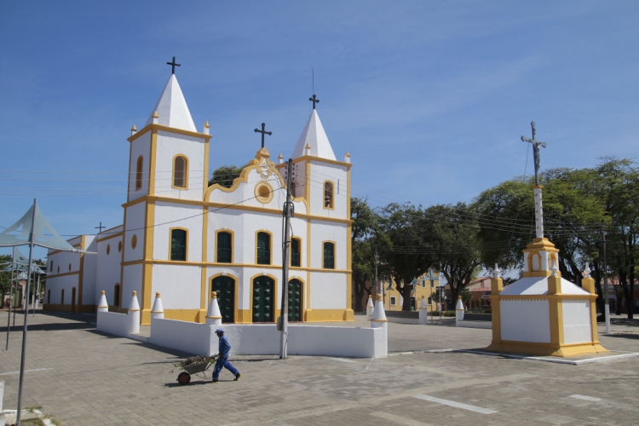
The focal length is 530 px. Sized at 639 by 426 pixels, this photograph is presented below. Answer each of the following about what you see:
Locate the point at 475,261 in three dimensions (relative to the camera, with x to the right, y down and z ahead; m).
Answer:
(13.86, 4.27, 46.56)

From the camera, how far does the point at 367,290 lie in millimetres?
50656

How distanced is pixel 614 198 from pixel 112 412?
33.7m

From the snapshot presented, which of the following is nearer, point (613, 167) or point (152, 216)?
point (152, 216)

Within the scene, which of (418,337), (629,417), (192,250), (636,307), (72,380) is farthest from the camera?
(636,307)

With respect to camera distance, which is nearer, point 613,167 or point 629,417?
point 629,417

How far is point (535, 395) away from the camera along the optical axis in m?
9.73

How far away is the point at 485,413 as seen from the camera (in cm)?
833

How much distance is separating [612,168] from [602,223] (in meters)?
7.57

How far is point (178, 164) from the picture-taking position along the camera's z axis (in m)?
26.3

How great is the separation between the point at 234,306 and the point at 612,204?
24.9m

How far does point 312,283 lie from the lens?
2939cm

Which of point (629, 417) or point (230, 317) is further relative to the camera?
point (230, 317)

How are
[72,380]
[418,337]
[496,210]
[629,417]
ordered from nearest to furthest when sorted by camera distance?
1. [629,417]
2. [72,380]
3. [418,337]
4. [496,210]

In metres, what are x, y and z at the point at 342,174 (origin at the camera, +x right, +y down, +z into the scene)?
(1.42, -2.35, 31.80)

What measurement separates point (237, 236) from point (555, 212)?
1891cm

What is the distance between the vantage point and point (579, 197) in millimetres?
31688

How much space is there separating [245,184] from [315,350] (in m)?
14.1

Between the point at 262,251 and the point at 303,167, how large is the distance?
19.3 ft

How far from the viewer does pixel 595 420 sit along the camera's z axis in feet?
25.9

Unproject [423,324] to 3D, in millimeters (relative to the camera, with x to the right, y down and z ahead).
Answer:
(6481, 6905, 32625)

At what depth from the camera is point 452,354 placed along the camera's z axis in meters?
16.2

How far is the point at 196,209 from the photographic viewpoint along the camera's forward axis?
26094mm
